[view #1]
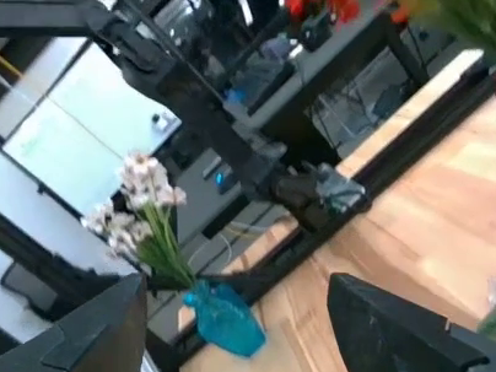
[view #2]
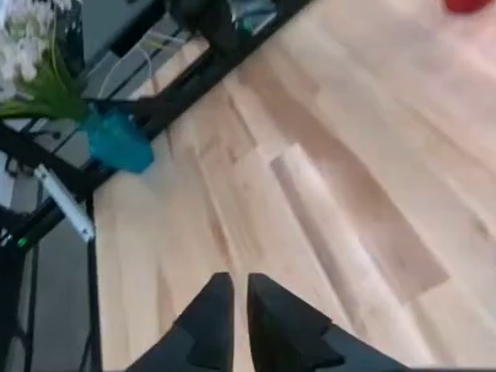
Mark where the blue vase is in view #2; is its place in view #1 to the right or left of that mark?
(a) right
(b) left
(a) right
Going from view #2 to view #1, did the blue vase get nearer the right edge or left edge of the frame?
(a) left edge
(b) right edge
(b) right edge
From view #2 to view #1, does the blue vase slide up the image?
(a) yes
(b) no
(b) no
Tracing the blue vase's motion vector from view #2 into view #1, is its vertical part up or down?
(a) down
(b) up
(a) down
